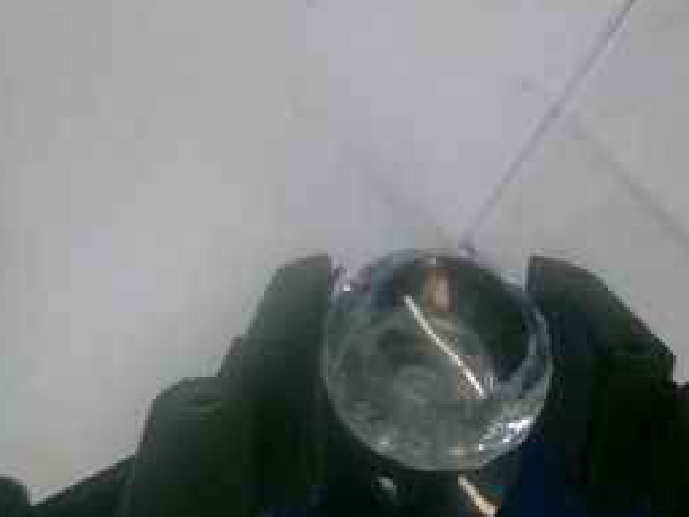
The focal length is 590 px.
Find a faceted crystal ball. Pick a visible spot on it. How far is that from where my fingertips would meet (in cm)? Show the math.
Where the fingertips would meet: at (427, 335), depth ≈ 11.2 cm
Faceted crystal ball: at (434, 348), depth ≈ 8.6 cm
Ahead = object depth − fingertip depth = 8.6 − 11.2 = -2.6 cm
Right of the fingertips ≈ -0.1 cm
Down from the fingertips ≈ 0.0 cm
Straight-line distance = √(ahead² + right² + down²) = √((-2.6)² + (-0.1)² + 0.0²) = 2.6 cm
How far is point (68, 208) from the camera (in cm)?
18.5
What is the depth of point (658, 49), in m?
0.240
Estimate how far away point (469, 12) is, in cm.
24.4
